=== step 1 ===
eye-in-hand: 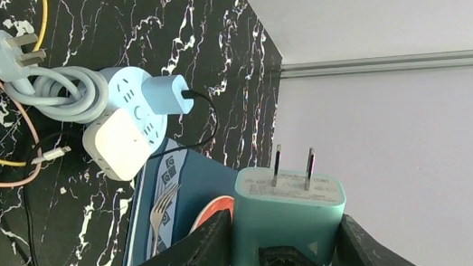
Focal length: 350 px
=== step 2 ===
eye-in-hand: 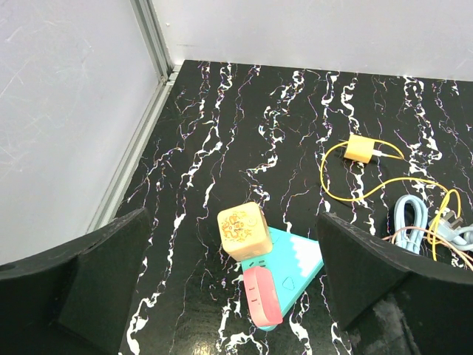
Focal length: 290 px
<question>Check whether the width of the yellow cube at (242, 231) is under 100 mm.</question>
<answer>Yes.</answer>
